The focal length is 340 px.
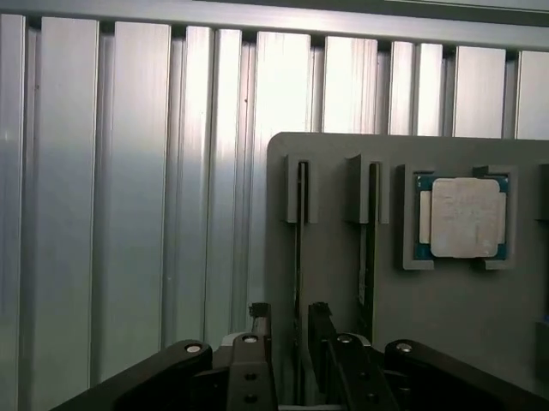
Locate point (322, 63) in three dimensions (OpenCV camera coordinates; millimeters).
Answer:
(28, -86, 198)

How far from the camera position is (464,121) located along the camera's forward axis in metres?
0.200

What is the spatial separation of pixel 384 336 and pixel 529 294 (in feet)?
0.298

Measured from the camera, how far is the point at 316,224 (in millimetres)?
189

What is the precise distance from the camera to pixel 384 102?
199 millimetres

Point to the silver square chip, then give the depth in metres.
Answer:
(465, 217), 0.180 metres

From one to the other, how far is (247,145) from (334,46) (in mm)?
77

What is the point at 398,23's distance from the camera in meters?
0.197

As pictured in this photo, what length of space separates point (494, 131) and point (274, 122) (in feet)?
0.435

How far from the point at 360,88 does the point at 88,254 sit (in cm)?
18.2

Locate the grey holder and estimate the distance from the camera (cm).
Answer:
[447, 333], 19.4 cm

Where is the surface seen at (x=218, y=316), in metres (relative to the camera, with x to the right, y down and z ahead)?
(-0.032, 0.061, 0.193)

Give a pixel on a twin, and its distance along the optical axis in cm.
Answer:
(369, 257), 17.2 cm

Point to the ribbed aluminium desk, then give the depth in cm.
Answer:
(128, 214), 18.9 cm

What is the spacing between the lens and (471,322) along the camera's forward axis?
19.5 cm

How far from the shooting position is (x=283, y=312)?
18.8 cm

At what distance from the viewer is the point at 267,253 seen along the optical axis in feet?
0.623

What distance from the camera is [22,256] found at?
186 mm
